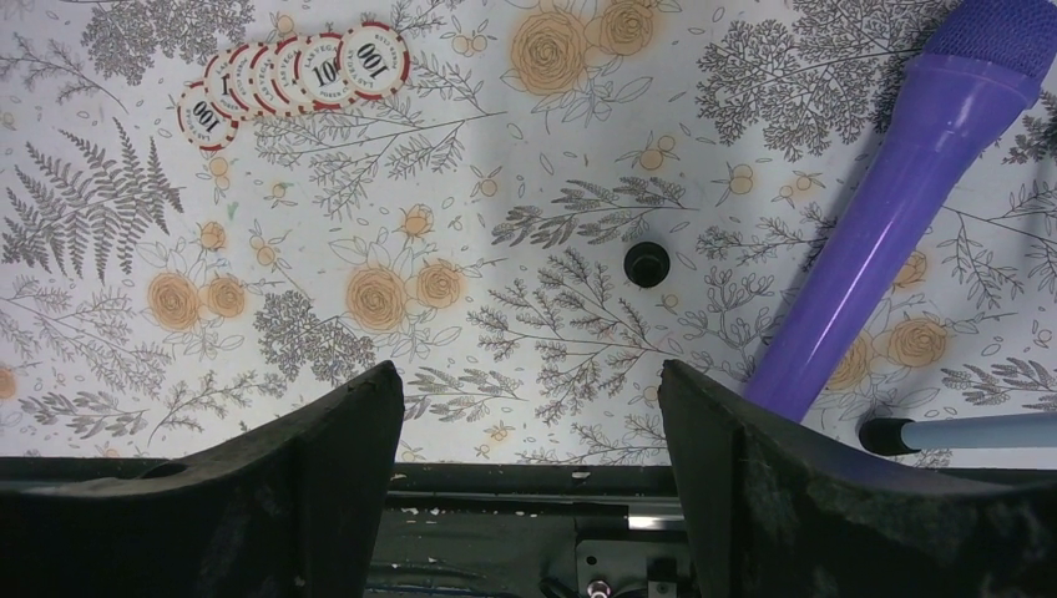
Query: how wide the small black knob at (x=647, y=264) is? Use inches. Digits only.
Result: 0.9
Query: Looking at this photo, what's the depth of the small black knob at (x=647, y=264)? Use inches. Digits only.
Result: 11.3
